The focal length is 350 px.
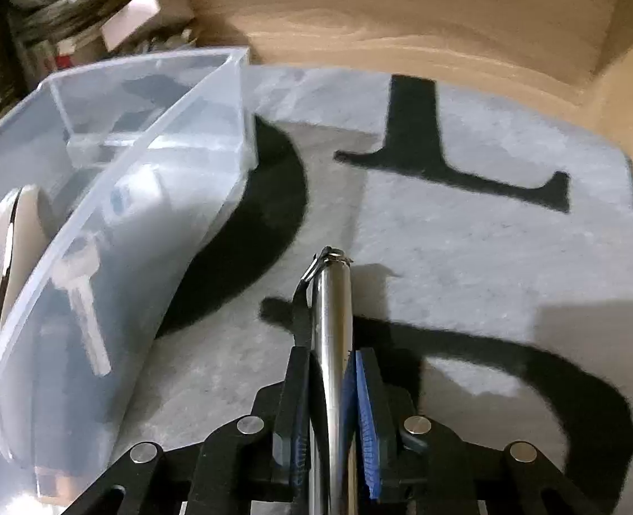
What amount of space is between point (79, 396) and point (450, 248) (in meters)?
0.174

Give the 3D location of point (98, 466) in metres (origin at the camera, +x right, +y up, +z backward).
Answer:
(-0.086, -0.079, -0.095)

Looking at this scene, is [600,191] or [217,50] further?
[600,191]

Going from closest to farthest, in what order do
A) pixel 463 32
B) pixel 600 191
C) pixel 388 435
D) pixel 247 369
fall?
pixel 388 435, pixel 247 369, pixel 600 191, pixel 463 32

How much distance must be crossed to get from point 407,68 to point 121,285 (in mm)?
330

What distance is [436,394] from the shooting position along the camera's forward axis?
0.121m

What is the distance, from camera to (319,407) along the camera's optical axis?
0.332 feet

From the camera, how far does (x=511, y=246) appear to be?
0.552 ft

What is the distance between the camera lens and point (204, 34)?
31.3 centimetres

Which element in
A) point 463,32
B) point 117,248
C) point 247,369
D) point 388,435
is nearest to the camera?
point 388,435

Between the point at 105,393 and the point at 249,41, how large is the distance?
354mm

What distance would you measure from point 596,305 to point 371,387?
5.79 inches

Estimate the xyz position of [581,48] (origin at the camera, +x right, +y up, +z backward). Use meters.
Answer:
(0.264, 0.218, -0.224)

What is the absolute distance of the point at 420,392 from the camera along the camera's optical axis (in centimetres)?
12.2

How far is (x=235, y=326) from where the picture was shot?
14.0 cm

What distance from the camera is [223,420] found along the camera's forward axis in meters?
0.115

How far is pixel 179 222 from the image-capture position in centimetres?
14.3

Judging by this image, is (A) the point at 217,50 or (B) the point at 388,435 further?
(A) the point at 217,50

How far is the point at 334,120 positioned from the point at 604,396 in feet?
0.790

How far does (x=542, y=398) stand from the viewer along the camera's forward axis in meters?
0.115

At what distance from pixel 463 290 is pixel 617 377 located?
98mm

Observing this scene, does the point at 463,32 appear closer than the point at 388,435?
No

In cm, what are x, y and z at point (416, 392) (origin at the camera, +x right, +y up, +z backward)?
(3.9, -5.2, -12.2)
